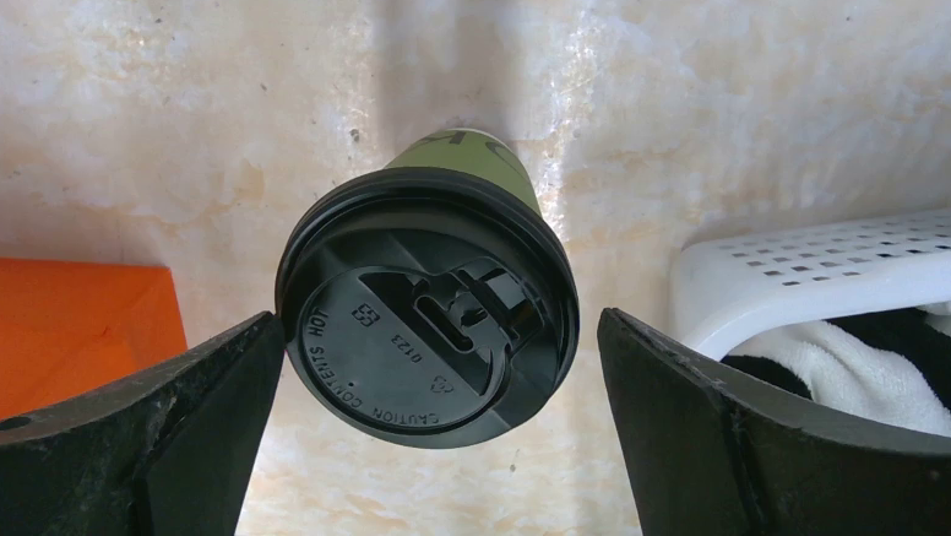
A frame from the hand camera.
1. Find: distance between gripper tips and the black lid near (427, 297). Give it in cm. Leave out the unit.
2.1
